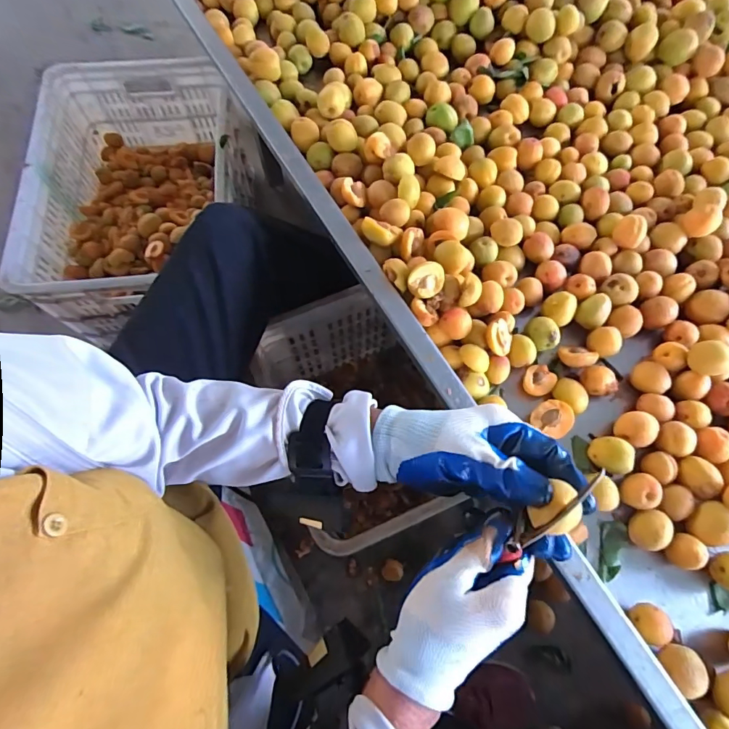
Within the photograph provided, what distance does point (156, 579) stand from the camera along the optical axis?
27.6 centimetres

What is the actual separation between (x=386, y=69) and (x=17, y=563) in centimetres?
73.2

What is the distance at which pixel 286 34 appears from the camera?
69.9 centimetres

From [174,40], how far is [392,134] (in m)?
1.077

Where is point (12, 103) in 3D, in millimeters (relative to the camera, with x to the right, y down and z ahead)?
(-966, -717, 1227)

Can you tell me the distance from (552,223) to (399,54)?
376mm

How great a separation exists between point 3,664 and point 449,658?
0.794ft

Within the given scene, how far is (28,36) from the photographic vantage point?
51.51 inches

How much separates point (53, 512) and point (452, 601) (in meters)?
0.248

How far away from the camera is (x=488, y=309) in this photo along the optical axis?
50.9 cm

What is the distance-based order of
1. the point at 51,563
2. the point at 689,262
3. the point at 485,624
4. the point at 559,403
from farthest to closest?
the point at 689,262
the point at 559,403
the point at 485,624
the point at 51,563

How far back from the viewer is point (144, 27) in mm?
1294

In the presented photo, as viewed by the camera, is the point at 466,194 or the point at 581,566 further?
the point at 466,194

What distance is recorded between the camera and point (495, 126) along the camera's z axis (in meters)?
0.633

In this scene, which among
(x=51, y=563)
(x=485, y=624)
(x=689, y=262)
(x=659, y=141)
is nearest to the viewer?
(x=51, y=563)

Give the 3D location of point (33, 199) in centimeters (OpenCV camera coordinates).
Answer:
(-58.9, -29.4, 79.3)

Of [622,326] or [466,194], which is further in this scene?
[466,194]

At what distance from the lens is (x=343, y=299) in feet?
2.340

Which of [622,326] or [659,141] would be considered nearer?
[622,326]

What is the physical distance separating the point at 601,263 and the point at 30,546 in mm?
598

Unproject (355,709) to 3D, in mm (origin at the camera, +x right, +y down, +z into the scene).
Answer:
(-6, 234, 299)

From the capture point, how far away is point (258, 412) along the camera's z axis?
36.3 cm

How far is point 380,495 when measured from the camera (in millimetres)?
775
